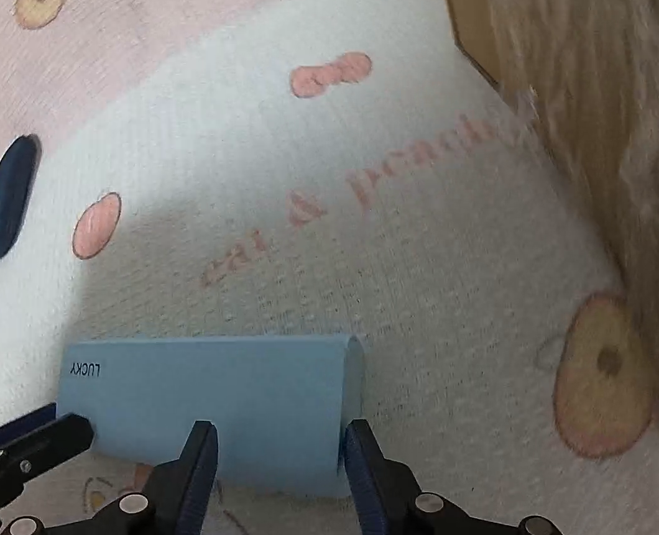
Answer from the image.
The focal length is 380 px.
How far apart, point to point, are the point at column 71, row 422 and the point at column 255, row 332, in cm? 10.2 centimeters
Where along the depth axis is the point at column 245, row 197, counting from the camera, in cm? 21.1 centimeters
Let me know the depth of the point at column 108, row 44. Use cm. 29.9 centimeters
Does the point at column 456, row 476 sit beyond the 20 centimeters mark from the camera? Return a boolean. False
